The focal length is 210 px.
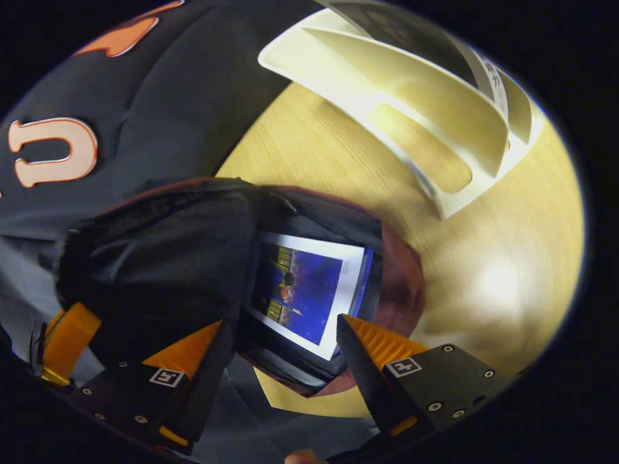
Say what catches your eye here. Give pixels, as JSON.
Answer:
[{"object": "bookshelf", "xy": [440, 116]}, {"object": "blue book", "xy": [311, 290]}]

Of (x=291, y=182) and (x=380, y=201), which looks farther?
(x=291, y=182)

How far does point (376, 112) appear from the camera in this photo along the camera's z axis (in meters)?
0.25

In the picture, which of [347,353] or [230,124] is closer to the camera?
[347,353]

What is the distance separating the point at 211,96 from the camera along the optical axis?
325 millimetres

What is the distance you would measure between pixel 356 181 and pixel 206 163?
1.206ft

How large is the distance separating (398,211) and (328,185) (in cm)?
12.2

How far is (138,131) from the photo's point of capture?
0.883 feet

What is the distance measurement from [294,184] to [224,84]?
32.5cm

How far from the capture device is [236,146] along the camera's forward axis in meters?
0.50

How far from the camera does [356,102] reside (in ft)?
0.83

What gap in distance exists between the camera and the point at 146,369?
4.9 cm

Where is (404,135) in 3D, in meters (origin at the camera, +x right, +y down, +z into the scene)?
(0.136, -0.147, 0.234)

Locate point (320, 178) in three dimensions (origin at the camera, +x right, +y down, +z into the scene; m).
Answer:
(0.020, -0.099, 0.331)

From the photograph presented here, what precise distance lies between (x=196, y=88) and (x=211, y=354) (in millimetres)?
503

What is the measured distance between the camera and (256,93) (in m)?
0.39

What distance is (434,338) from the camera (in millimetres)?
193

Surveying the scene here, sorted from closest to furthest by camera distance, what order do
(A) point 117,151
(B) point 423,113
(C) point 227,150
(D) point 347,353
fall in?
(D) point 347,353
(B) point 423,113
(A) point 117,151
(C) point 227,150
